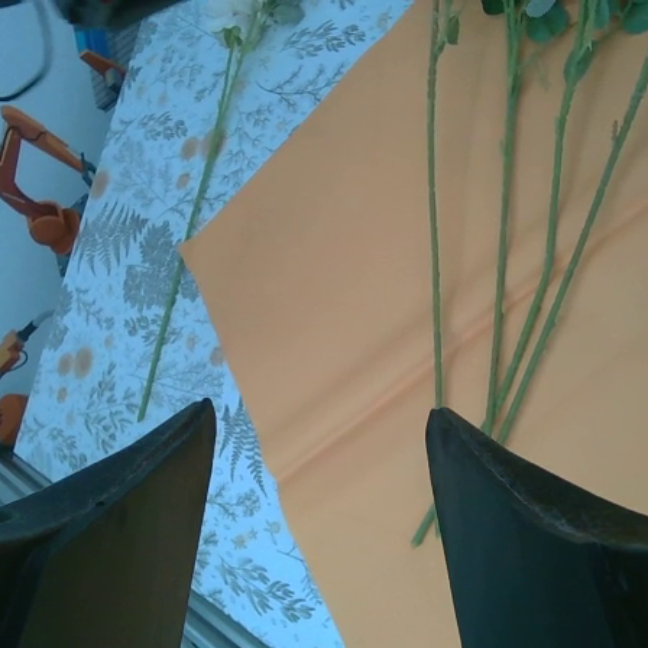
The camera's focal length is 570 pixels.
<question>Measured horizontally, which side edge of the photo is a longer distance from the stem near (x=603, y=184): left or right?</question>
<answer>Left</answer>
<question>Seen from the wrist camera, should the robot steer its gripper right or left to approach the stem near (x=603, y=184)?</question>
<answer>Right</answer>
